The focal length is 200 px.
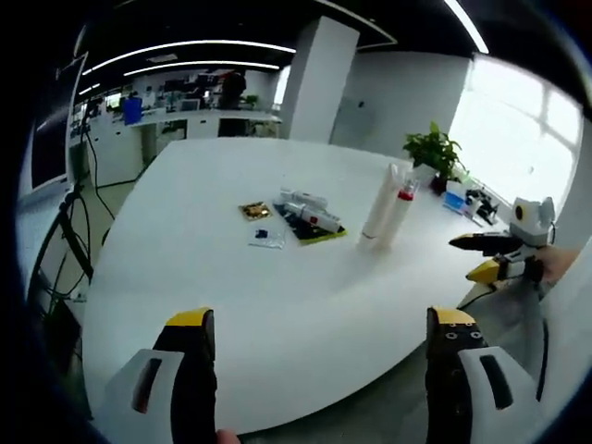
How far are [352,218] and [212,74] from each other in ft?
16.226

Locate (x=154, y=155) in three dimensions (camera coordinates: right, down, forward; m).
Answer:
(-2.697, -1.204, 2.275)

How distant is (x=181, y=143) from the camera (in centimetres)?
75.5

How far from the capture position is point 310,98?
234.4cm

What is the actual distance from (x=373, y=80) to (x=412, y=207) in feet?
10.116

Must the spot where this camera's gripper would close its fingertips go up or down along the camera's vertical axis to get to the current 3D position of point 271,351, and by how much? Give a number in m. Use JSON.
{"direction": "down", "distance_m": 0.093}

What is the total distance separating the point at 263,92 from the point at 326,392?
638.3cm

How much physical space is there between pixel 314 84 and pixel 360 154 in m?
1.839

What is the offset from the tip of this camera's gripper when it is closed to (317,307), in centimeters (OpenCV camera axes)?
(0.7, 6.1, 13.4)

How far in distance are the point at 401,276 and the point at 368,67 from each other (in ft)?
12.092

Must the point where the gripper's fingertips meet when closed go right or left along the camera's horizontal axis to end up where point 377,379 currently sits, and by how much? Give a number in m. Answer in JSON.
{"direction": "right", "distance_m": 0.081}

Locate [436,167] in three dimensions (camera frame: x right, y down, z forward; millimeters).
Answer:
(662, -326, 885)

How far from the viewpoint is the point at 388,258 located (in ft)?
1.253

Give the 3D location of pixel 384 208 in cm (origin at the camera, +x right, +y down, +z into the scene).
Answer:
(12.5, -3.4, 33.5)

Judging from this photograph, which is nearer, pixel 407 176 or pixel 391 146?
pixel 407 176

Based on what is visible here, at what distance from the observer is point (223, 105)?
2.844 meters

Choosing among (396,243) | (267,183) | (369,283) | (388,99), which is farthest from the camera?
(388,99)

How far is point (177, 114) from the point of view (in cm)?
190.1

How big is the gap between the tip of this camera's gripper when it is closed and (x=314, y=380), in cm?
13.0

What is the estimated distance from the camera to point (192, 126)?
65.78 inches

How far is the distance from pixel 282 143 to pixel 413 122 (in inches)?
86.59

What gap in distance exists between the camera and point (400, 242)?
17.43 inches

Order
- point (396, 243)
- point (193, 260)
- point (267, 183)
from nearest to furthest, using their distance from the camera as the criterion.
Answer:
point (193, 260)
point (396, 243)
point (267, 183)

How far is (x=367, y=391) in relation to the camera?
165mm

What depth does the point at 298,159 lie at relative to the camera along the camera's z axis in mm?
799

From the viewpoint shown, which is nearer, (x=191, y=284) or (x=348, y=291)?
(x=191, y=284)
